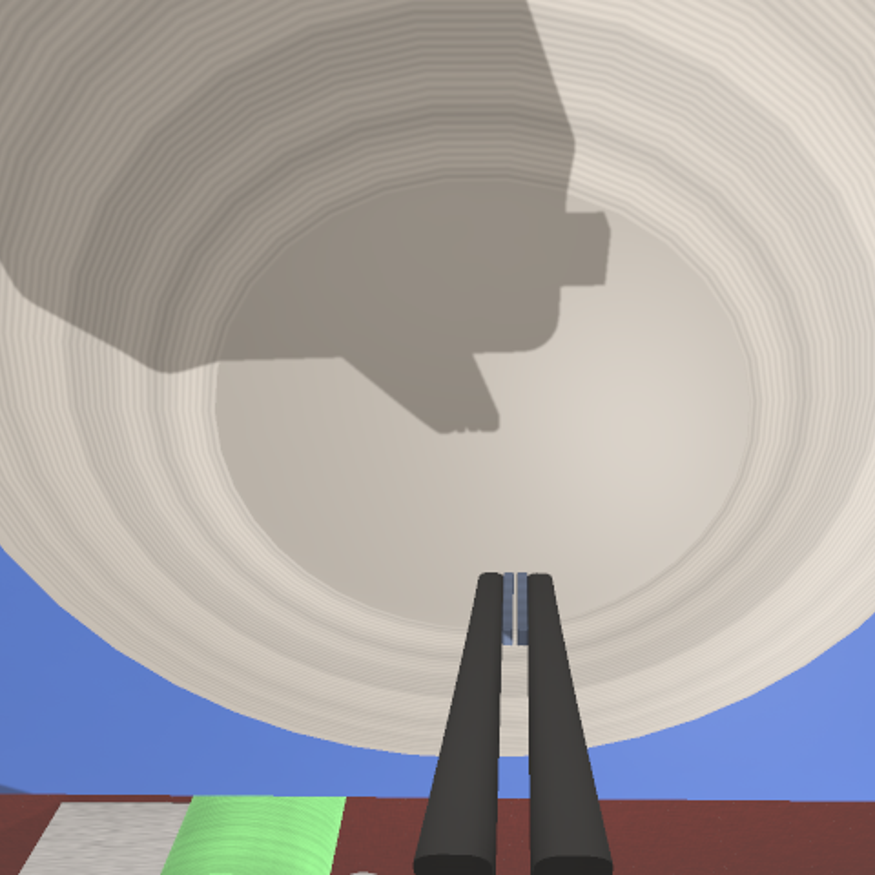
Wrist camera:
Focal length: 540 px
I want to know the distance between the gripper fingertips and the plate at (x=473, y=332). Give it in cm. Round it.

about 6 centimeters

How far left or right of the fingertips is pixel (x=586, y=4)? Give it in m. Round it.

0.01 meters right

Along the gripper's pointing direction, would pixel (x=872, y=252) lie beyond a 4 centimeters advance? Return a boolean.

false

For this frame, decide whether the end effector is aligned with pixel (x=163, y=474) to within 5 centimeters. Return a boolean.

false

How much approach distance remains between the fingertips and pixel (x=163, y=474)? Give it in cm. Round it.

about 3 centimeters

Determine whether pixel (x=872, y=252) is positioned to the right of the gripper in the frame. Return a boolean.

true

